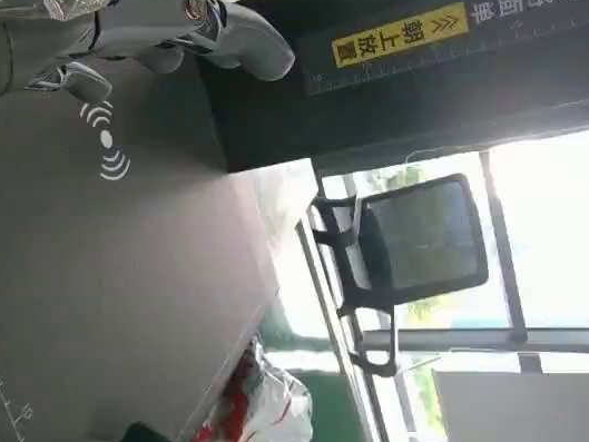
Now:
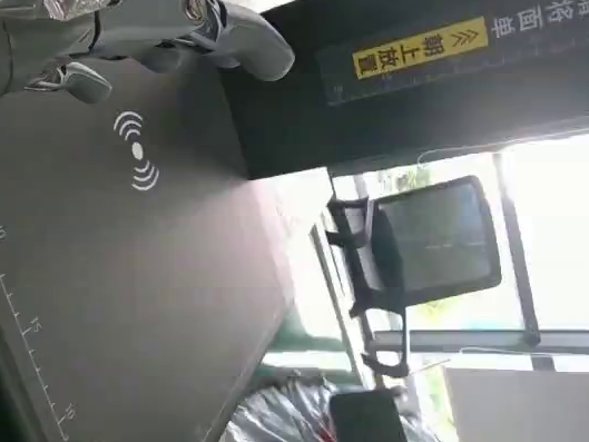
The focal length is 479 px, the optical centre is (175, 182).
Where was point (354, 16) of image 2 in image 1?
[333, 2]
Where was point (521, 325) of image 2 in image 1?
[509, 324]
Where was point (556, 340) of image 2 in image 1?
[543, 338]
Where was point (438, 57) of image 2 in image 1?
[418, 44]
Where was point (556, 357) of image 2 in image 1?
[543, 356]
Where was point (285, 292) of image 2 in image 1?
[267, 289]
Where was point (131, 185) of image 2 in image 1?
[99, 174]
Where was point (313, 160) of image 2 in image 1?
[295, 152]
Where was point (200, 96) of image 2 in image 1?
[177, 86]
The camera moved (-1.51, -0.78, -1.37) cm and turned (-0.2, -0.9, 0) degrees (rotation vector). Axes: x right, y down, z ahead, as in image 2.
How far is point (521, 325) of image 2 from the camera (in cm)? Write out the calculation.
Same point in image 1: (509, 324)
Lens distortion: too large to triangulate
Estimated depth ≈ 203.5 cm
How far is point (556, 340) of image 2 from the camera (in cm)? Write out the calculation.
Same point in image 1: (543, 338)
Lens distortion: too large to triangulate
Estimated depth ≈ 195.3 cm
